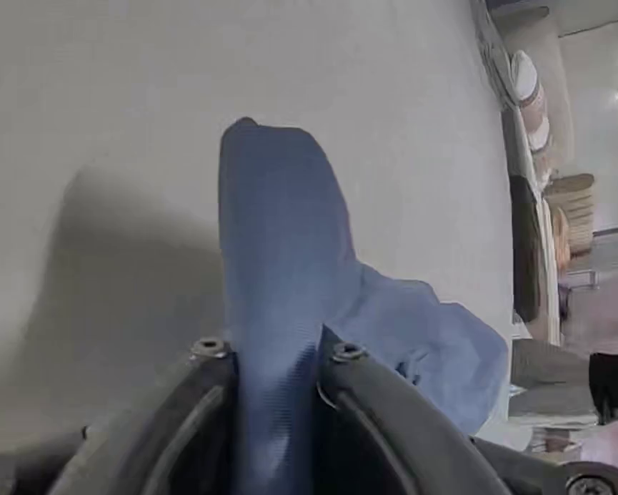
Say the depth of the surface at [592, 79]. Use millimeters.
2858 mm.
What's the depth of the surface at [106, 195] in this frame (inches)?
5.5 in.
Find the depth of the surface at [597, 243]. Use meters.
5.149 m.
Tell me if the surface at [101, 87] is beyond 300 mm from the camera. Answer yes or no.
No.
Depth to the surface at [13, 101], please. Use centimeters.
10.6 cm.
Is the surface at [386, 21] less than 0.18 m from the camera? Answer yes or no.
No.
